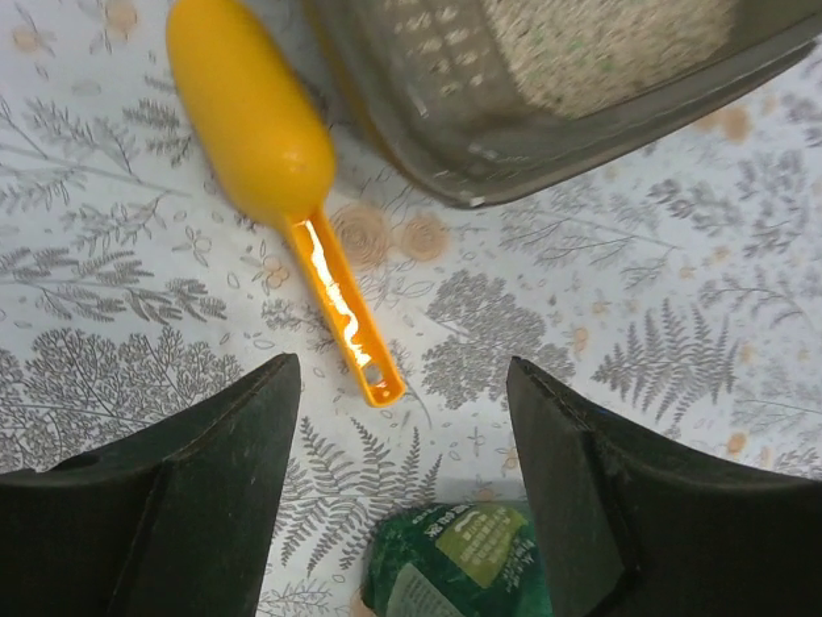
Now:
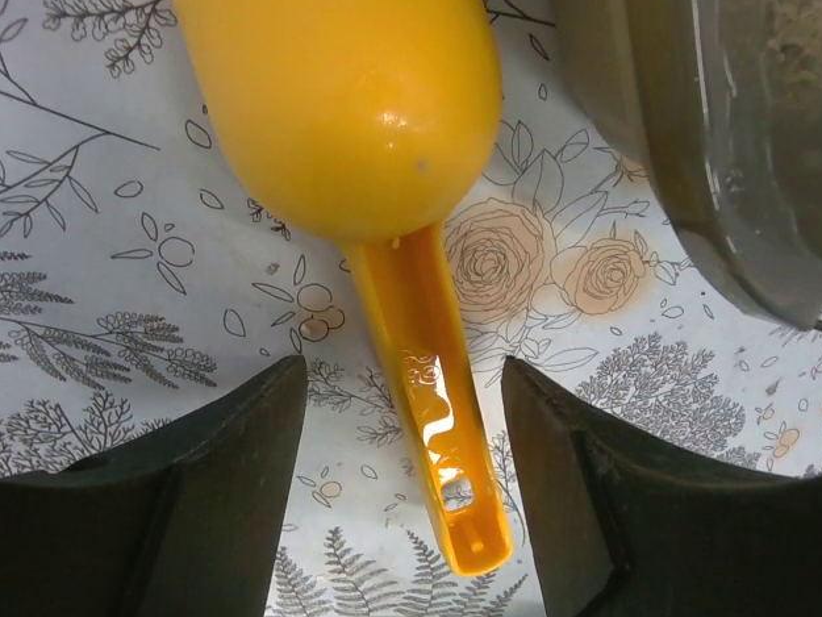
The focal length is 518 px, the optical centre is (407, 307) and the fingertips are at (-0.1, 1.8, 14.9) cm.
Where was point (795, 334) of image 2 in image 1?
[549, 264]
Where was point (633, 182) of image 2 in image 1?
[420, 188]
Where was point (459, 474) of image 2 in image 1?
[370, 359]
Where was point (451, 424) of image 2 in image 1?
[357, 327]
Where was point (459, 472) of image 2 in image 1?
[370, 358]
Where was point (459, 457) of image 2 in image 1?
[367, 348]
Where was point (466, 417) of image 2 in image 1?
[365, 324]
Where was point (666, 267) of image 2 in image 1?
[455, 230]
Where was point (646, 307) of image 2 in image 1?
[452, 254]
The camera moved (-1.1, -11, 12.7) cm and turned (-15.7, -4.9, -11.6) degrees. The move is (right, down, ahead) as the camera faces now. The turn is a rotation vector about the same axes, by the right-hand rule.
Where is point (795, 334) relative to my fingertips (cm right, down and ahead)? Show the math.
Match in image 1: (549, 264)
Lens distortion: small
Corrected for the turn = (549, 264) rotated by (15.7, 4.9, 11.6) degrees = (629, 149)
Parallax in y = 149 - 334 = -185 px
Pixels from centre = 149 - 307 = -158 px
Depth = (focal length * move down - pixels from centre * move ahead) / parallax = (518 * (-11) - (-158) * 12.7) / (-185) = (-5698 - (-2006.6)) / (-185) = -3691.4 / (-185) = 20.0 cm
Right of the camera: about 15.2 cm
Down from the camera: about 1.1 cm
Offset = (right, down, depth) - fingertips = (15.2, 1.1, 20.0) - (-0.1, 1.8, 14.9) = (15.3, -0.7, 5.1) cm
Would the fingertips close on that exact spot? no
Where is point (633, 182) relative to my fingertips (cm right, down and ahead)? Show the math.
Match in image 1: (420, 188)
Lens distortion: small
Corrected for the turn = (420, 188) rotated by (15.7, 4.9, 11.6) degrees = (510, 34)
Parallax in y = 34 - 182 = -148 px
Pixels from centre = 34 - 307 = -273 px
Depth = (focal length * move down - pixels from centre * move ahead) / parallax = (518 * (-11) - (-273) * 12.7) / (-148) = (-5698 - (-3467.1)) / (-148) = -2230.9 / (-148) = 15.1 cm
Right of the camera = (x - centre x) * depth / focal length = (633 - 407) * 15.1 / 518 = 6.6 cm
Down from the camera = (y - centre y) * depth / focal length = (182 - 307) * 15.1 / 518 = -3.6 cm
Offset = (right, down, depth) - fingertips = (6.6, -3.6, 15.1) - (-0.1, 1.8, 14.9) = (6.7, -5.4, 0.2) cm
Would the fingertips close on that exact spot? no
